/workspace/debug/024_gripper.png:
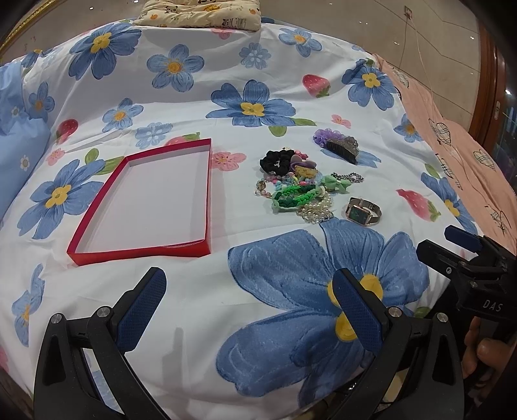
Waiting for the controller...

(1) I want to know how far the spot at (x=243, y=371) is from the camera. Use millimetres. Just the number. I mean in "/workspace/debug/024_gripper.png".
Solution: 126
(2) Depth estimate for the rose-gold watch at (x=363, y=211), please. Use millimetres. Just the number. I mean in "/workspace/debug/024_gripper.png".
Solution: 250
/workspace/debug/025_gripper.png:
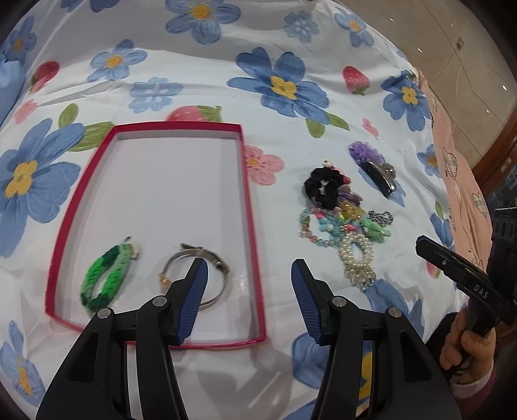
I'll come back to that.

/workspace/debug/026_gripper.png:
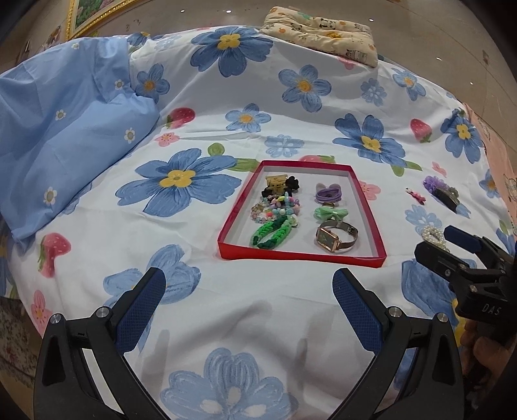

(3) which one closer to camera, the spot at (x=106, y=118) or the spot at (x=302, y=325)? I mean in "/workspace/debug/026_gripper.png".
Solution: spot at (x=302, y=325)
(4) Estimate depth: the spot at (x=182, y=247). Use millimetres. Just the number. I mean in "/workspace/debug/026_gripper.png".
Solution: 220
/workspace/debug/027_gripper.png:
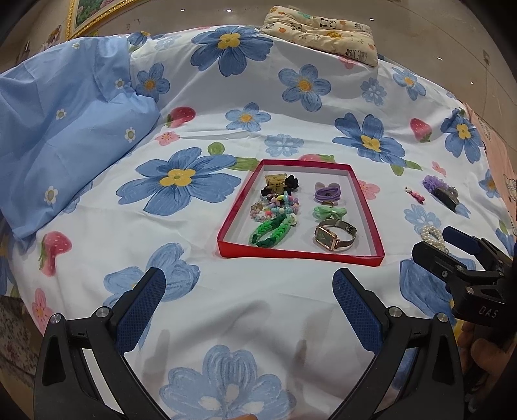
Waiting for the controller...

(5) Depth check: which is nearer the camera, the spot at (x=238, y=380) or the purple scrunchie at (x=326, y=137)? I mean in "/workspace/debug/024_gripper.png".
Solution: spot at (x=238, y=380)
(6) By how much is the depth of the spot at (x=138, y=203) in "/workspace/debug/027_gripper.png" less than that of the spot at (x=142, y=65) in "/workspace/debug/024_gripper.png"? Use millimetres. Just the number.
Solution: 69
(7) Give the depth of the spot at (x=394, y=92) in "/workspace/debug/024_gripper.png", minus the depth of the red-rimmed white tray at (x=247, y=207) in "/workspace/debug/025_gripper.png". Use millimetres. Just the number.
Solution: 317
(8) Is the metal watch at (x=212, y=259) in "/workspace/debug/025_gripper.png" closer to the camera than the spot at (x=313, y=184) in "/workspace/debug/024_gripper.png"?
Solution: yes
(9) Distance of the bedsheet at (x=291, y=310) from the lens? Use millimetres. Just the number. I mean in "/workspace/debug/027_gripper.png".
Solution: 149
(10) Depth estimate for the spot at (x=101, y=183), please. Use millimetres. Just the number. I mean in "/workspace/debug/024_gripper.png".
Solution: 336
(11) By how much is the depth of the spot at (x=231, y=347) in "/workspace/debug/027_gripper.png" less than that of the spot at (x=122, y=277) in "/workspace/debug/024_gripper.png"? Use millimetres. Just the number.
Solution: 27
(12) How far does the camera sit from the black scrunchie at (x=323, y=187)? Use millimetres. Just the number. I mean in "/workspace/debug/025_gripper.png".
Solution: 279
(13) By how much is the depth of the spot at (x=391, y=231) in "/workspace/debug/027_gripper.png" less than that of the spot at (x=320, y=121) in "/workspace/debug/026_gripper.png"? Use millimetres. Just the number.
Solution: 321
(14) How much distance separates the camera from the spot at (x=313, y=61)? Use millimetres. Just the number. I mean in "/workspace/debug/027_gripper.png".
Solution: 501
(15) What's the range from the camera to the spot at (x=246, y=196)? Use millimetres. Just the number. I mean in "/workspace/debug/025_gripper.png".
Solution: 223
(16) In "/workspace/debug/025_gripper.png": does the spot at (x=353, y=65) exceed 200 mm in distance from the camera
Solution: yes
